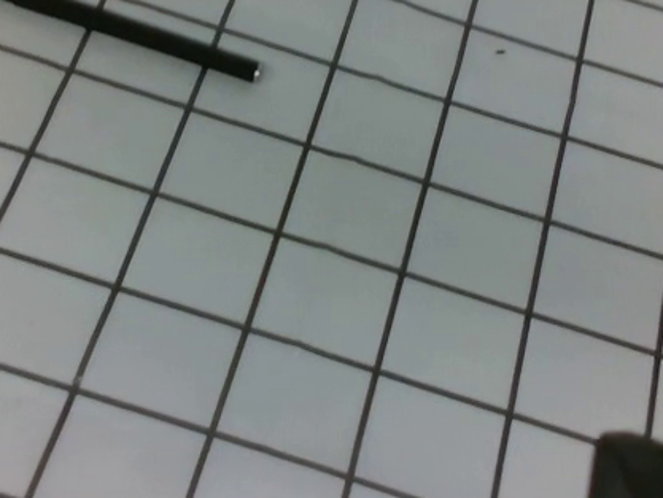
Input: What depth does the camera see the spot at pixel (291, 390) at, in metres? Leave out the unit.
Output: 0.351
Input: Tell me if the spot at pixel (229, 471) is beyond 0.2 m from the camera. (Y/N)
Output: Y
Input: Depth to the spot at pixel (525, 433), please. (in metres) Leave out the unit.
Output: 0.363
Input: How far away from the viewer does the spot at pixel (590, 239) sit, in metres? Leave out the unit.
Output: 0.401
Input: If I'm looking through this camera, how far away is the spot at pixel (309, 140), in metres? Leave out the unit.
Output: 0.394
